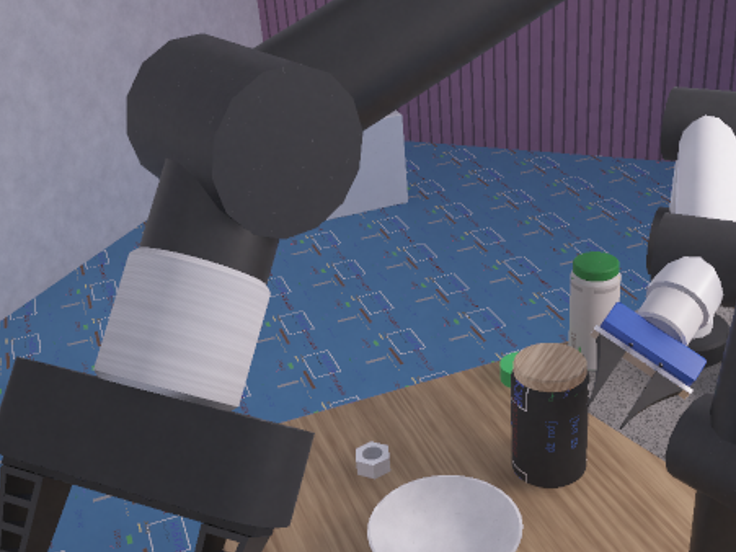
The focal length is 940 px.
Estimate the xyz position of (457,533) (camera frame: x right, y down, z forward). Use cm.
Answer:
(9.5, 27.1, 98.2)

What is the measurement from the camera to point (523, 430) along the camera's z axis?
3.315ft

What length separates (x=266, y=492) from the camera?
40.6 cm

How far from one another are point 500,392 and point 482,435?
92 mm

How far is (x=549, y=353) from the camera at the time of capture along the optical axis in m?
1.01

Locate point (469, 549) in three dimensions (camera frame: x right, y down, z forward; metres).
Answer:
(0.104, 0.283, 0.960)

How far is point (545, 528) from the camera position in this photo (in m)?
0.98

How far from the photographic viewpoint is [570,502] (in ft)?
3.33

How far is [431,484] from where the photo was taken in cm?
100.1

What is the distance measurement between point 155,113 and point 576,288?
0.82 metres

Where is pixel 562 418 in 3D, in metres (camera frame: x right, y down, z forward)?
(0.206, 0.151, 0.984)

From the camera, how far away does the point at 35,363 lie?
1.439ft

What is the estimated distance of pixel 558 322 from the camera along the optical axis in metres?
2.88

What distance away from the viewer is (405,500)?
99.4cm
